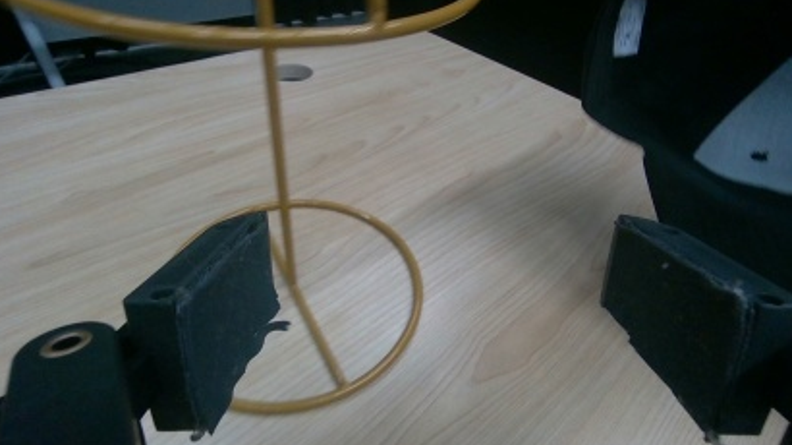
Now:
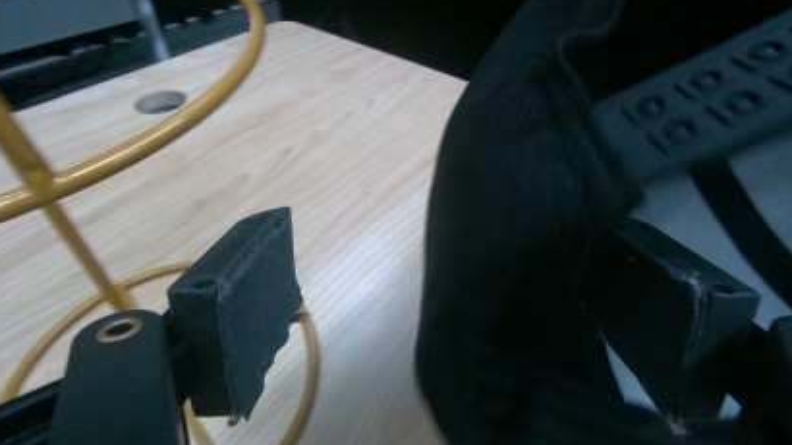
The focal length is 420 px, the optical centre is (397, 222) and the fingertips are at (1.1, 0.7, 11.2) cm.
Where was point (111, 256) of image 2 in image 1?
[247, 185]
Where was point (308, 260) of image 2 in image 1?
[415, 217]
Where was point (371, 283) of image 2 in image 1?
[472, 246]
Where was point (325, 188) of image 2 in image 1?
[433, 163]
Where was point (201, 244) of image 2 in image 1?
[324, 189]
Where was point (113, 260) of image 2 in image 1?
[248, 188]
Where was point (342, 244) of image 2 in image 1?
[447, 210]
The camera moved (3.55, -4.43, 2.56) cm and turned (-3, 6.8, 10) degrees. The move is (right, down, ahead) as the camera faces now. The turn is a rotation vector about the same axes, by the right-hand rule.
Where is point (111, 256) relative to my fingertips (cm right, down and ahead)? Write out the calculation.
In image 1: (247, 185)
Lens distortion: small
With the camera's turn undone = (247, 185) rotated by (3, -6.8, -10) degrees = (181, 193)
Parallax in x = 181 - 111 = 70 px
Pixels from centre = 181 - 397 = -216 px
Depth = (focal length · move right - pixels from centre · move ahead) / parallax = (420 · 3.55 - (-216) · 2.56) / 70 = (1491 - (-552.96)) / 70 = 2043.96 / 70 = 29.2 cm
Right of the camera ≈ -20.2 cm
Down from the camera ≈ 2.4 cm
From the fingertips = (right, down, depth) - fingertips = (-20.2, 2.4, 29.2) - (1.1, 0.7, 11.2) = (-21.3, 1.7, 18.0) cm
If I closed now, would that point be between the fingertips? no
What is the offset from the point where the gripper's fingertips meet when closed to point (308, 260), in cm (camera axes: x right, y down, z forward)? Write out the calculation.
In image 1: (415, 217)
Lens distortion: small
With the camera's turn undone = (415, 217) rotated by (3, -6.8, -10) degrees = (362, 196)
Parallax in y = 196 - 260 = -64 px
Pixels from centre = 196 - 222 = -26 px
Depth = (focal length · move down - pixels from centre · move ahead) / parallax = (420 · (-4.43) - (-26) · 2.56) / (-64) = (-1860.6 - (-66.56)) / (-64) = -1794.04 / (-64) = 28.0 cm
Right of the camera = (x - centre x) · depth / focal length = (308 - 397) · 28.0 / 420 = -5.9 cm
Down from the camera = (y - centre y) · depth / focal length = (260 - 222) · 28.0 / 420 = 2.5 cm
From the fingertips = (right, down, depth) - fingertips = (-5.9, 2.5, 28.0) - (1.1, 0.7, 11.2) = (-7.0, 1.8, 16.8) cm
If I closed now, would that point be between the fingertips? no
